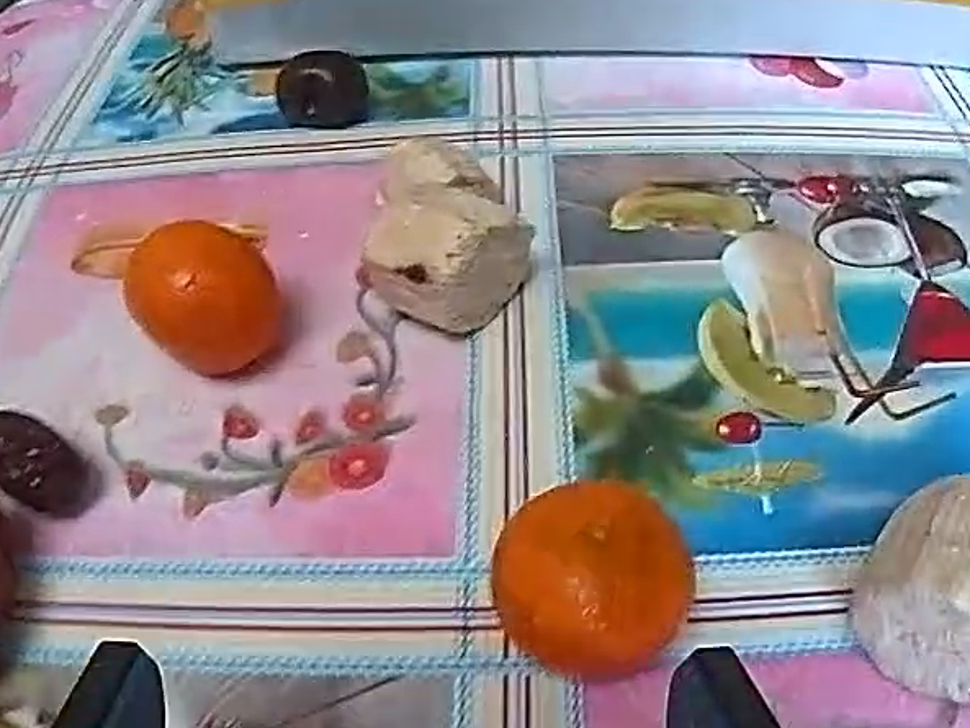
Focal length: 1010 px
If the photo is flipped horizontally, on which side of the dark date would the dark plum appear: left or right? -> Left.
Tapping the orange seen at 592,576 on its right side as the camera sees it: will that move the orange seen at 592,576 away from the dark date? -> No.
If every pixel's x is replaced by image width minus x, does the beige round chunk then sit to the left or right of the dark plum? -> Left.
Is the orange seen at 592,576's pixel column index in the image lower than the beige round chunk's? -> Yes.
